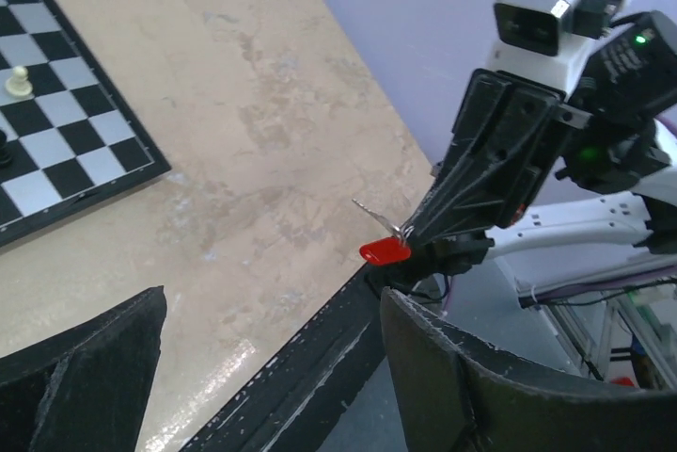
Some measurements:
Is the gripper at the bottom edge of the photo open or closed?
It is open, with a wide gap between its two dark fingers.
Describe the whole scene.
A camera looks down past two dark gripper fingers at a beige, marbled tabletop with part of a checkered board in the upper left corner. On the right, another robot arm with a black gripper is holding a small item with a red end and a thin metallic part. Beyond the table edge there are a pale purple wall, cables and metal framing.
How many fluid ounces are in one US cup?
8 fluid ounces
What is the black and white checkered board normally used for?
It is normally used for playing board games such as chess.
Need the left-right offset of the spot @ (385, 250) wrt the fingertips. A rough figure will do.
The side offset from the fingertips to the spot @ (385, 250) works out to 3 inches right.
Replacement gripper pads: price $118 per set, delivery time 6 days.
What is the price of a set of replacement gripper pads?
$118 per set
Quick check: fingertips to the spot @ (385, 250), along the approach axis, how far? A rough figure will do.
Along the gripper's pointing direction, the spot @ (385, 250) lies ahead of the fingertips by 4 inches.
